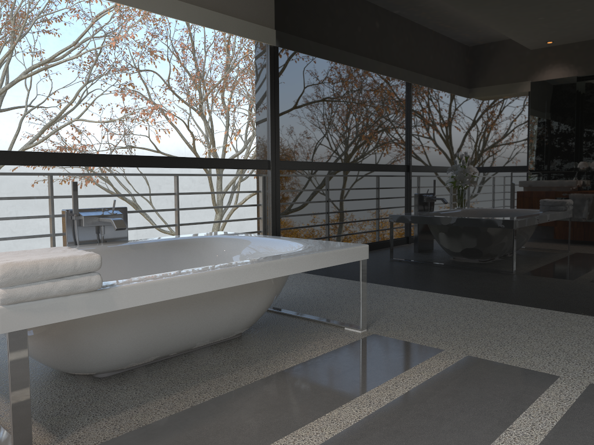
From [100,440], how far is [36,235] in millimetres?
4869

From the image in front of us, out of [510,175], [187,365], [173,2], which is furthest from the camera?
[173,2]

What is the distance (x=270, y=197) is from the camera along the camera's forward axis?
16.6ft

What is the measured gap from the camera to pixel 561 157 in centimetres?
333

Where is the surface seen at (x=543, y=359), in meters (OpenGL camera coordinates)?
(1.19, -0.69, -2.49)

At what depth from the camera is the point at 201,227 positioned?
609 cm

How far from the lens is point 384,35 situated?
13.6 feet

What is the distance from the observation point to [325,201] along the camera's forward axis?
4667 millimetres

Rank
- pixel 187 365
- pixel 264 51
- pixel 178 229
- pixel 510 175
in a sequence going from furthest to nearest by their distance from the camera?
pixel 264 51, pixel 178 229, pixel 510 175, pixel 187 365

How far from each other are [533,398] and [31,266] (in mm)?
1899

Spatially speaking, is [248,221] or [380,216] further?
[248,221]

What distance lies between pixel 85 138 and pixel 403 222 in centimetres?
326

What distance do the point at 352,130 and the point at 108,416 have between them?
3.14m

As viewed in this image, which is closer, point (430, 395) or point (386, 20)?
point (430, 395)

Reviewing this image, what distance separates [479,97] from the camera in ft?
12.0

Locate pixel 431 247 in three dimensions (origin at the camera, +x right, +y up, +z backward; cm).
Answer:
(104, -23, -399)

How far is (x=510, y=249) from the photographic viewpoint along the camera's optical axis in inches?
141

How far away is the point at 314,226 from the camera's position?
4.77 m

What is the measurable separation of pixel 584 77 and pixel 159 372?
9.93ft

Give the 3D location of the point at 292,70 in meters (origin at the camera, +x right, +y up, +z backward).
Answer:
(-0.04, 1.38, -4.84)

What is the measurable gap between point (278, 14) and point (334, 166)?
1.61 meters

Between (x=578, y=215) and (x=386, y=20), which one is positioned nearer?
(x=578, y=215)

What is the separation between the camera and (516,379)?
224 cm
